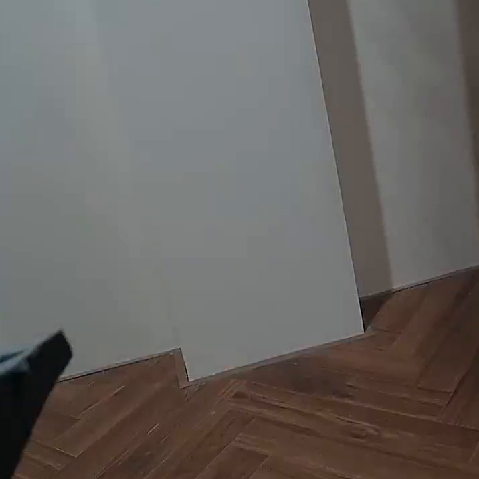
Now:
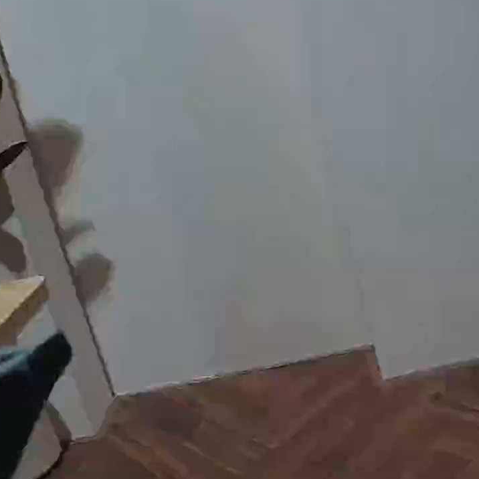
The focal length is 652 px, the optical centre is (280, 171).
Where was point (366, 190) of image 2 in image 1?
[168, 194]
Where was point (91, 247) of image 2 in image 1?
out of view
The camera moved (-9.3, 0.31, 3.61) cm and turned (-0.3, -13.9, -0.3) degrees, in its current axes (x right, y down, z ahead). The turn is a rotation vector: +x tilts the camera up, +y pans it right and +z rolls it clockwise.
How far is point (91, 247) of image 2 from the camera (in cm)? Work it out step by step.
In image 1: out of view, so can't triangulate
Depth ≈ 182.8 cm
